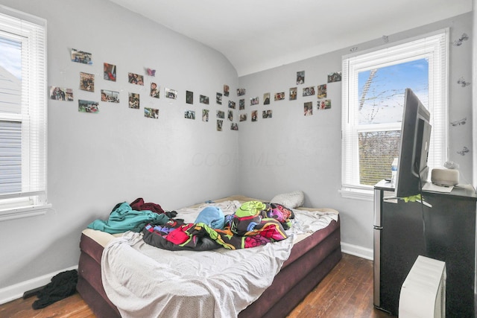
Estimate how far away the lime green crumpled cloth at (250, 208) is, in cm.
197.9
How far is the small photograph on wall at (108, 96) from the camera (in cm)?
225.0
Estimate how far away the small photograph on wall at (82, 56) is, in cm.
206.6
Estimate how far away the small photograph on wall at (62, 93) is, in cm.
196.1
